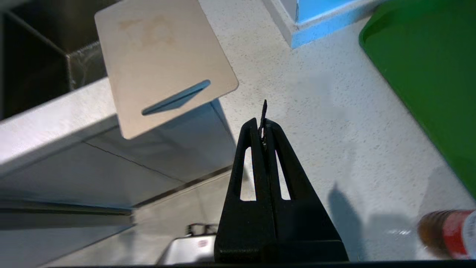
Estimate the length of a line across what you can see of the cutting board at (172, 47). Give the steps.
Actual size ≈ 24.8 cm
Edges: (108, 78), (212, 29)
Size in the image = √((212 − 108)² + (78 − 29)²) = 115 px
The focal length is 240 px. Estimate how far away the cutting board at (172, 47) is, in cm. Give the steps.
Depth = focal length × actual size / size in the image = 240 × 24.8 / 115 = 51.8 cm
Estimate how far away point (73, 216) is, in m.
0.91
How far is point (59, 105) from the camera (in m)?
0.52
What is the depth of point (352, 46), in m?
0.46
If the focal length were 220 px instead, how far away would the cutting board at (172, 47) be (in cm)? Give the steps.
Depth = focal length × actual size / size in the image = 220 × 24.8 / 115 = 47.4 cm
